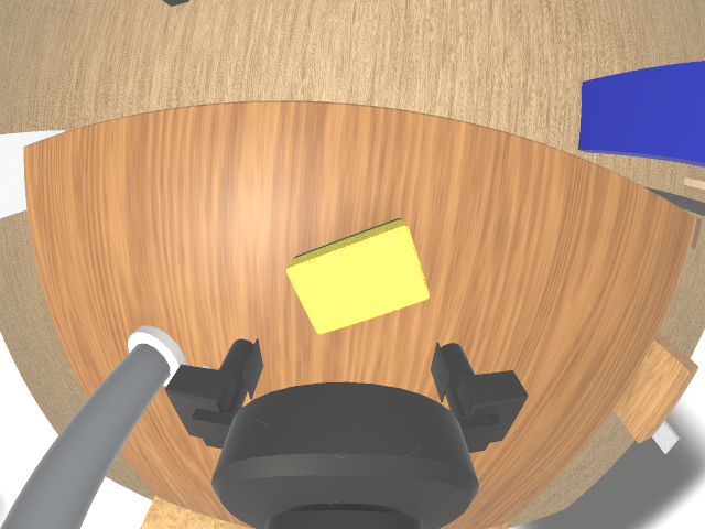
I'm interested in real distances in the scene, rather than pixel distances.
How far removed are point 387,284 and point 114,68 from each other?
5.908ft

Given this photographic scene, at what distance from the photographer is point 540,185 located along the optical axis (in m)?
0.240

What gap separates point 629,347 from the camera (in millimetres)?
317

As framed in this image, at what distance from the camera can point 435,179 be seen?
0.796 ft

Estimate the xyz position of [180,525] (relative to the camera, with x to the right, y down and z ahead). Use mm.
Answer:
(-512, 774, 494)

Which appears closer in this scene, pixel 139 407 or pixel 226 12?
pixel 139 407

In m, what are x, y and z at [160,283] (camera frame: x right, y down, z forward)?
(-0.223, 0.022, 0.283)

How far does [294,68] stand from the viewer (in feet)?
3.201

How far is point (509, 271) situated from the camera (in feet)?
0.892

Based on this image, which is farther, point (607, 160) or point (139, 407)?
point (607, 160)

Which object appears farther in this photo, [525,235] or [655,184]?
[655,184]

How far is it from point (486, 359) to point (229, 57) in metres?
1.378

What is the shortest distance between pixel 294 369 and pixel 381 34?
1236mm

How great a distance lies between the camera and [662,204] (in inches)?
9.19

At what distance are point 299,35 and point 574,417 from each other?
4.881 ft

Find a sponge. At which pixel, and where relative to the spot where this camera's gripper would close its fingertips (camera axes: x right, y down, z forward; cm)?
(359, 277), offset (0.8, -3.3, 10.7)

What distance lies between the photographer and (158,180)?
24.3 cm

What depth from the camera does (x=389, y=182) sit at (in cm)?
24.5
